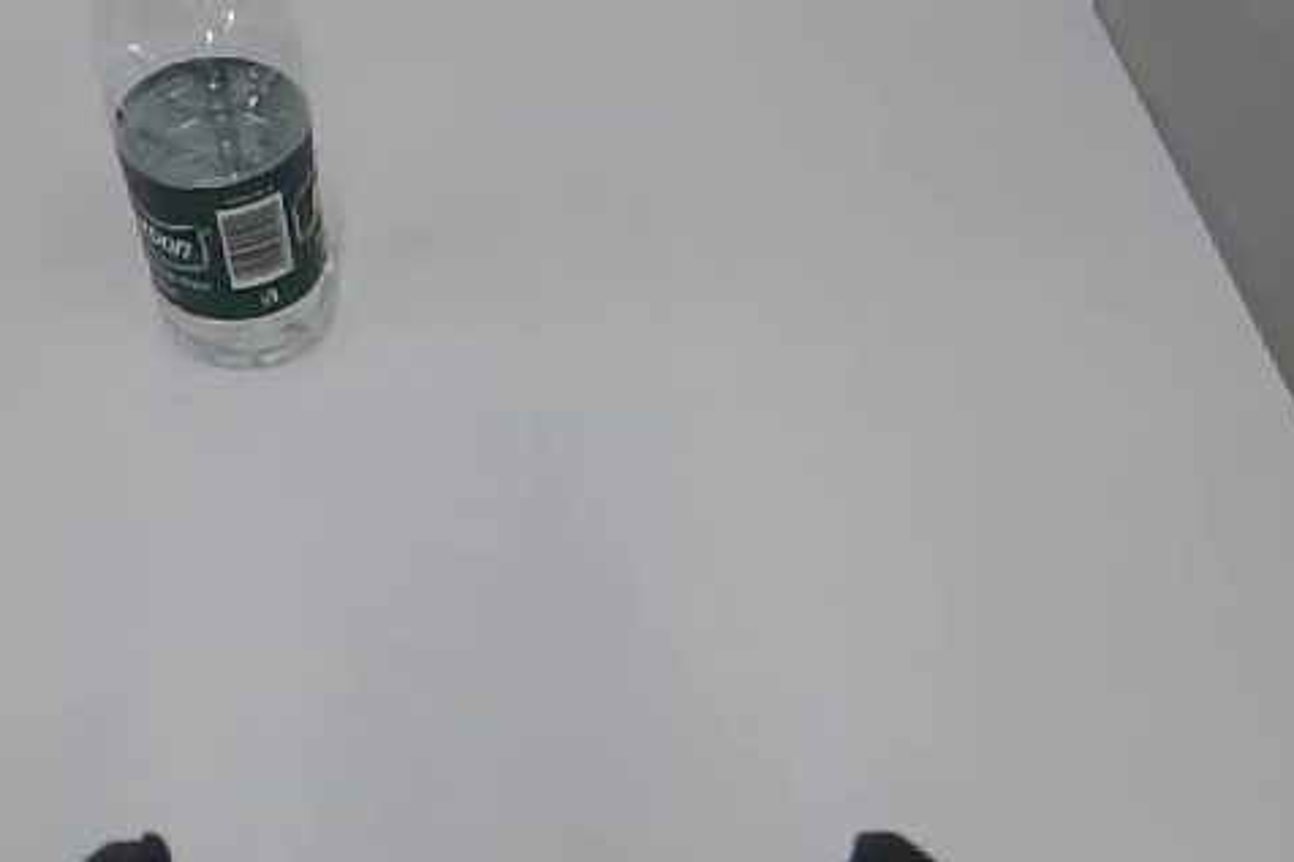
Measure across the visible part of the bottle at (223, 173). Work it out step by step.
Physical size ~ 5.7 cm
Edges: (126, 192), (316, 157)
Apparent size = sqrt((316 - 126)**2 + (192 - 157)**2) = 193 px
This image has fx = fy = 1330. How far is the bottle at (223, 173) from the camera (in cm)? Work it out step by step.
Distance = focal length * physical size / apparent size = 1330 * 5.7 / 193 = 39.3 cm
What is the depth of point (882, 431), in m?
0.44
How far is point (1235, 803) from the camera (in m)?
0.36
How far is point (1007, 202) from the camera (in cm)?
50.5
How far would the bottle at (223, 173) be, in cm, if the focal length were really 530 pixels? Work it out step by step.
Distance = focal length * physical size / apparent size = 530 * 5.7 / 193 = 15.7 cm
